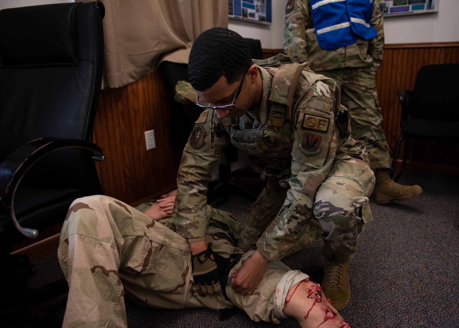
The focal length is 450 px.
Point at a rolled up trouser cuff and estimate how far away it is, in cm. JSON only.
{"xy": [284, 289], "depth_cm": 111.2}
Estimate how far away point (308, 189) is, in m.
1.154
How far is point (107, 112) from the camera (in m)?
1.756
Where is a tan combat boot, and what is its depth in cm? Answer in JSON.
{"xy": [336, 284], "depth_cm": 128.4}
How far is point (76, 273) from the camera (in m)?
0.941
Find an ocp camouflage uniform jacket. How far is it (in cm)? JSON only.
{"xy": [270, 151], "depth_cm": 129.6}
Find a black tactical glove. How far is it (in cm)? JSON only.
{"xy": [208, 271], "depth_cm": 119.2}
